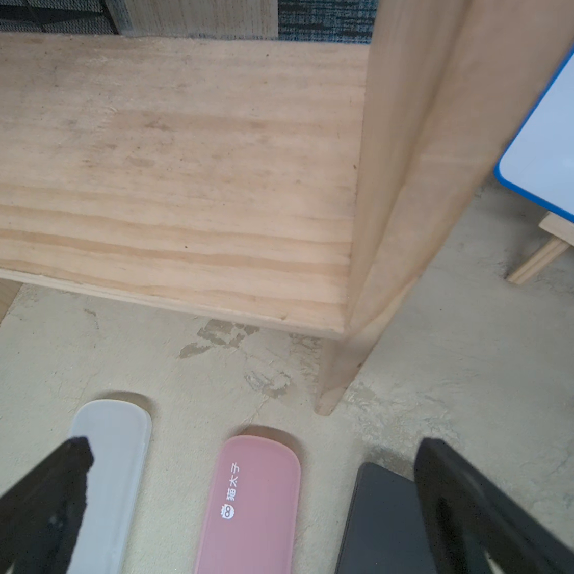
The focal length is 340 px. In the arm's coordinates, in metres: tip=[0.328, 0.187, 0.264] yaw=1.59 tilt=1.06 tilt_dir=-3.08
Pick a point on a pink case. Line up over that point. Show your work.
Pink case: pixel (254, 494)
Going straight down, the gripper lands at: (276, 497)
Offset right in the picture ≈ -0.020 m
Offset up in the picture ≈ 0.002 m
Picture right, in the arm's axes = (cos(yaw), sin(yaw)) = (cos(1.59), sin(1.59)) = (-0.019, 1.000)
Picture up, in the arm's axes = (-sin(yaw), cos(yaw)) = (-1.000, -0.019)
Move = offset right × picture right + offset up × picture up = -0.020 × (-0.019, 1.000) + 0.002 × (-1.000, -0.019) = (-0.002, -0.020) m
Target = tip + move = (0.328, 0.187) + (-0.002, -0.020) = (0.326, 0.167) m
Distance to move = √((-0.002)² + (-0.020)²) = 0.02010 m
Lined up before moving (within 0.02 m)? 0.02010 ≥ 0.02, so no
